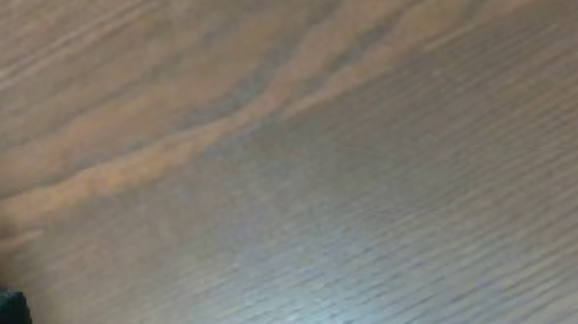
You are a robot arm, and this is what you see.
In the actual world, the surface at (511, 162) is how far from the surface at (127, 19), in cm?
20.3 cm
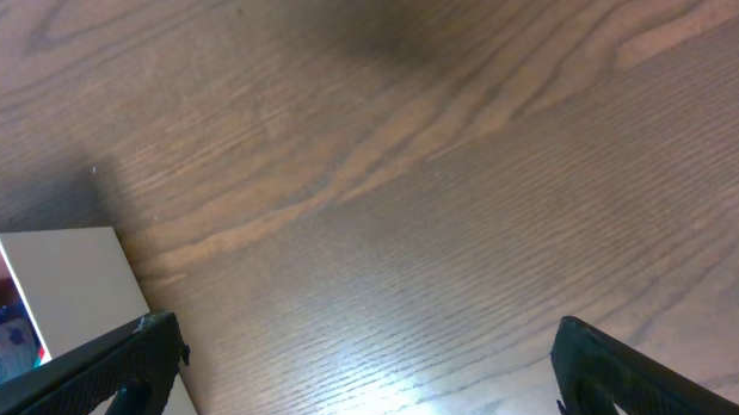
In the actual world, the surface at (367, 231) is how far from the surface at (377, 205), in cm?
2.2 cm
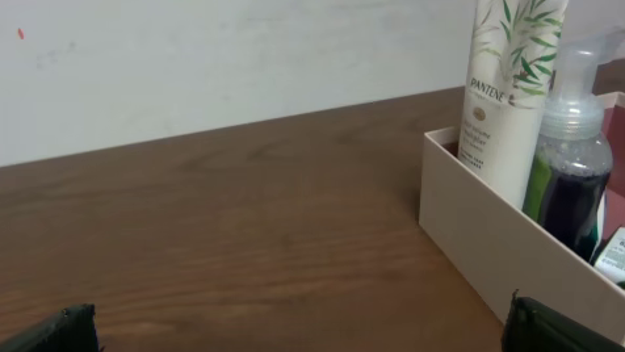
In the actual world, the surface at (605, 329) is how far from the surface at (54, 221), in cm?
47.8 cm
